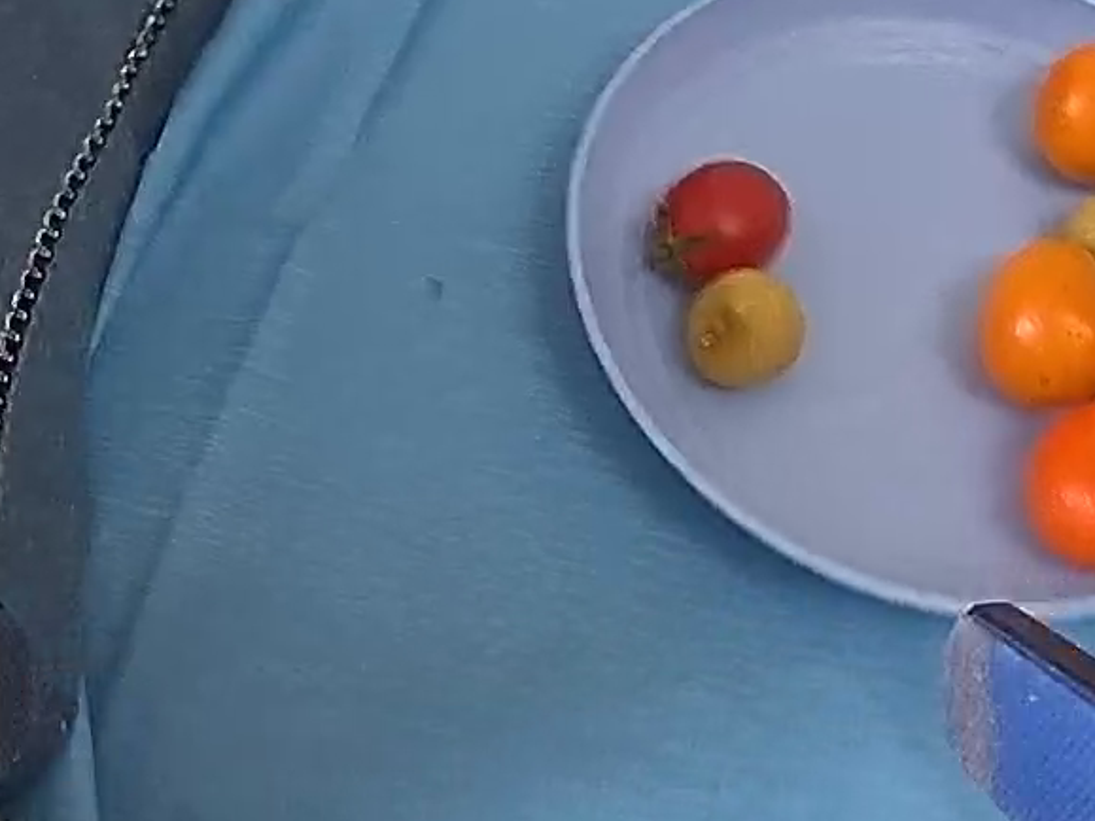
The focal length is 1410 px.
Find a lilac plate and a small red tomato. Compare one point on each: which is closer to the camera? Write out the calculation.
Lilac plate: pixel (876, 82), depth ≈ 37.1 cm
Small red tomato: pixel (719, 218), depth ≈ 32.7 cm
Depths: 32.7 < 37.1
Closer to the camera: small red tomato
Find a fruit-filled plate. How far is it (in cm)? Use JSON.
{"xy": [938, 269], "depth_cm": 34.0}
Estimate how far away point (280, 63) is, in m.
0.392
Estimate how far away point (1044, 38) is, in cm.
37.0
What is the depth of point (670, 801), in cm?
27.7
